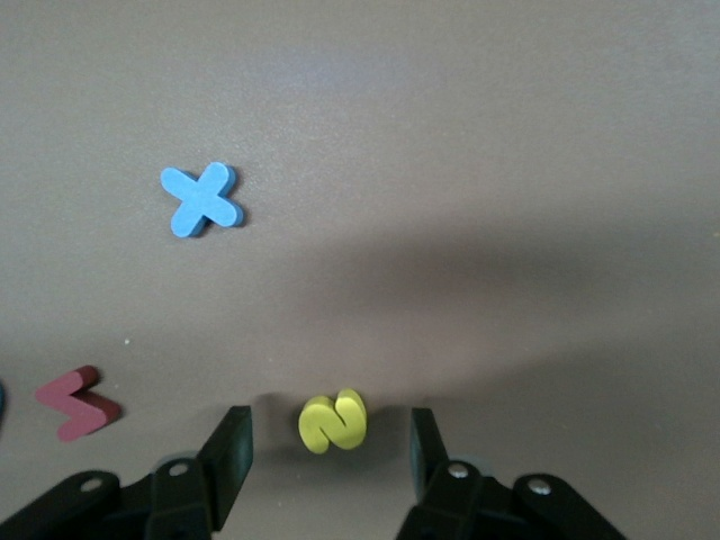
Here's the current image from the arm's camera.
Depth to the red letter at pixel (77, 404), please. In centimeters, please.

16.4 centimeters.

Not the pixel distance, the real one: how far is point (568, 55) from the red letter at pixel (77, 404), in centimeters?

21.8 centimeters.

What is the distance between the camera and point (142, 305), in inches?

6.6 inches.

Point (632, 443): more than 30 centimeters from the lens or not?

Nope.

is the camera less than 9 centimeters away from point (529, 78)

Nope.

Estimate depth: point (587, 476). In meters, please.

0.164 meters.

